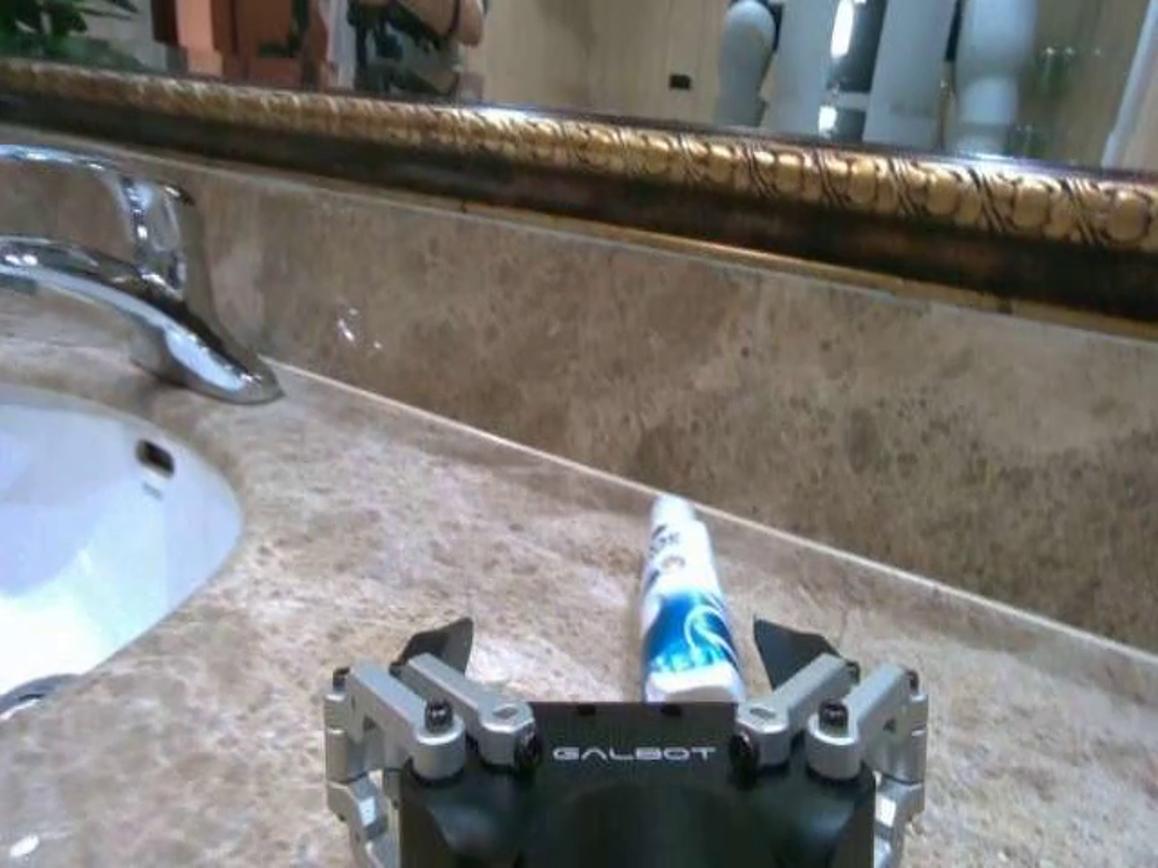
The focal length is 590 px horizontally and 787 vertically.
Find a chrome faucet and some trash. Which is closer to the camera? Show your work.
Chrome faucet: at (127, 299), depth ~ 42.1 cm
Trash: at (684, 606), depth ~ 22.9 cm
Depths: 22.9 < 42.1
Closer: trash
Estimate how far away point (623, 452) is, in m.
0.415
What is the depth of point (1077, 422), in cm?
30.9
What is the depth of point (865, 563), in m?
0.361
